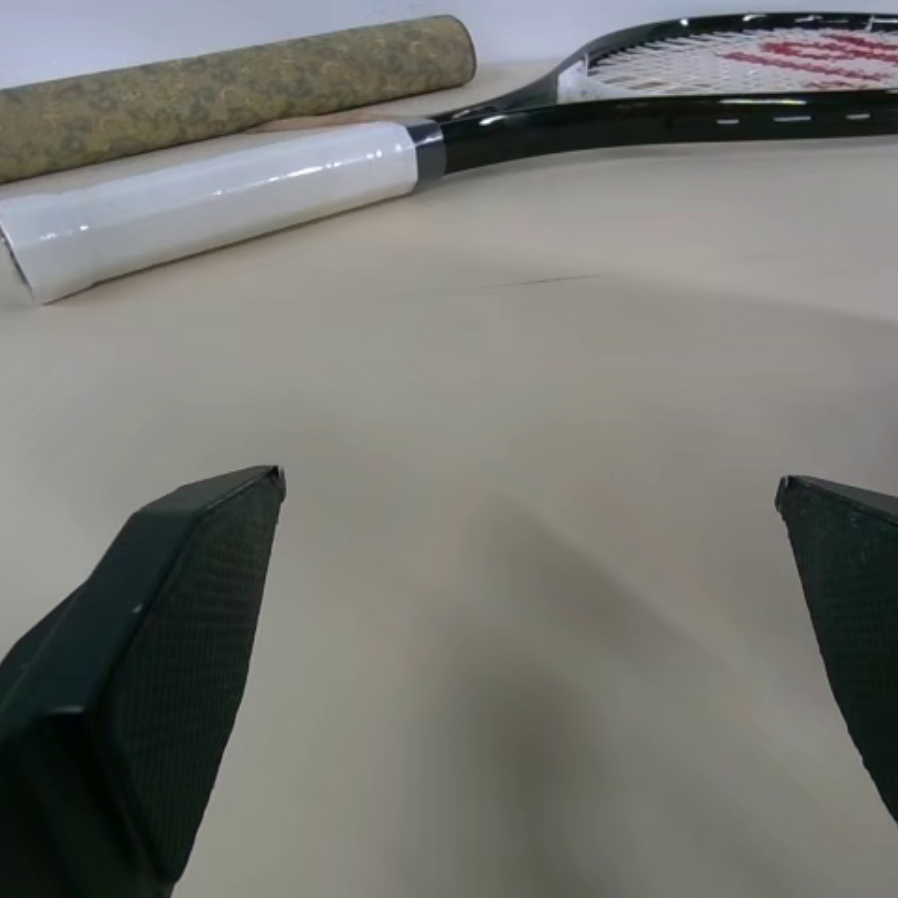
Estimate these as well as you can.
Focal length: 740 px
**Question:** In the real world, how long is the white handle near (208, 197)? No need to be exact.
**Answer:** 16 cm

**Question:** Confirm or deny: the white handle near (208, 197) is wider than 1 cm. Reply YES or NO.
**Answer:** YES

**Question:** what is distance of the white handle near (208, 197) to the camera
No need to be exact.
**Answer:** 26 cm

